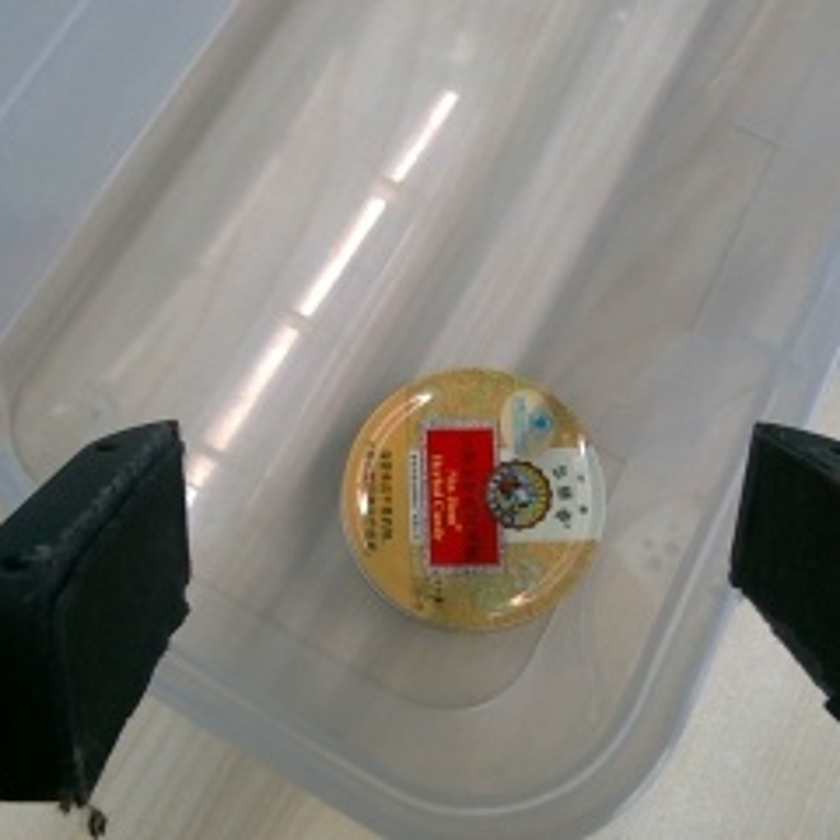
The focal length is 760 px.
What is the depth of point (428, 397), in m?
0.206
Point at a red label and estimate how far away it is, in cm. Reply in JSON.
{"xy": [470, 495], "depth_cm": 20.1}
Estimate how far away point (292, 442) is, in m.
0.232
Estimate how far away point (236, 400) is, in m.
0.235
